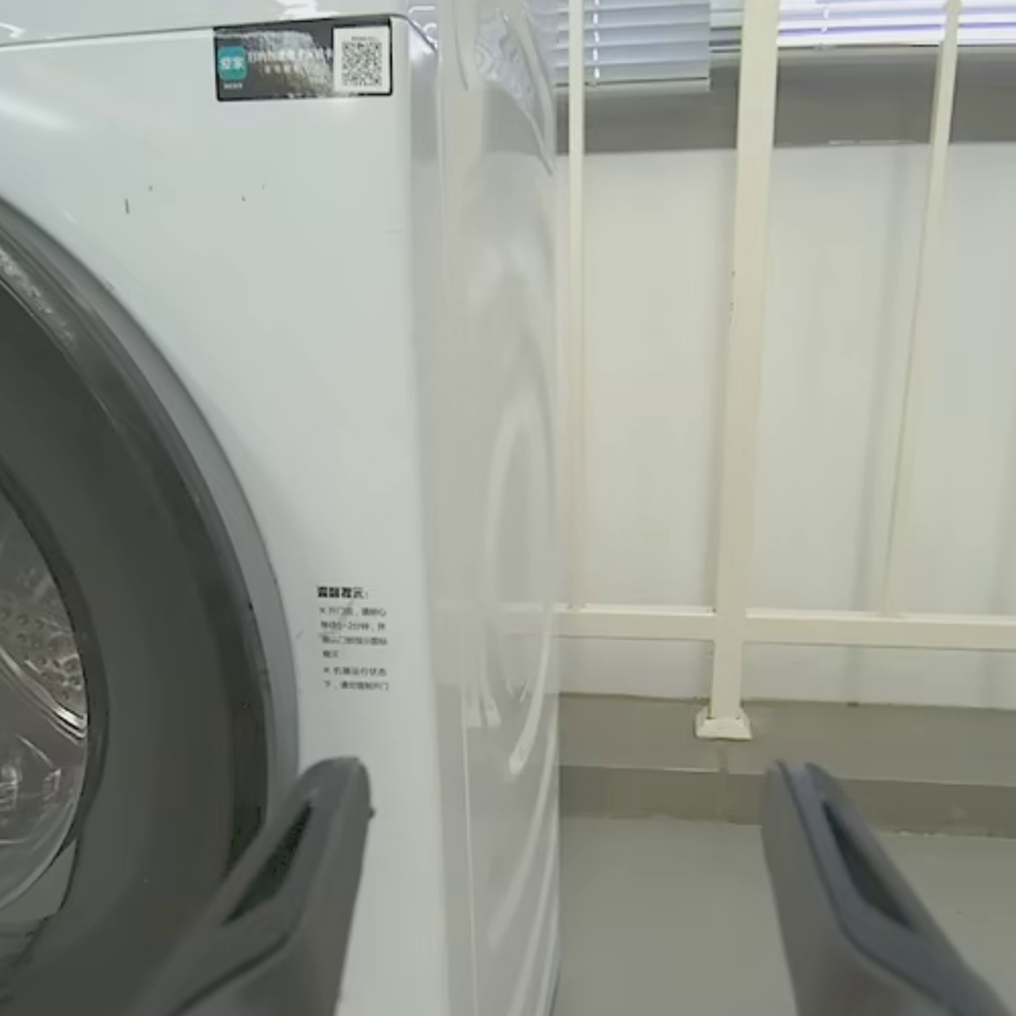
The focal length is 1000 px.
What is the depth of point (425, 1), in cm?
36.6
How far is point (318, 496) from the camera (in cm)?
40.3
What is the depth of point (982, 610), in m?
1.263
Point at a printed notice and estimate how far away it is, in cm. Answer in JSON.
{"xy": [348, 614], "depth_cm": 41.6}
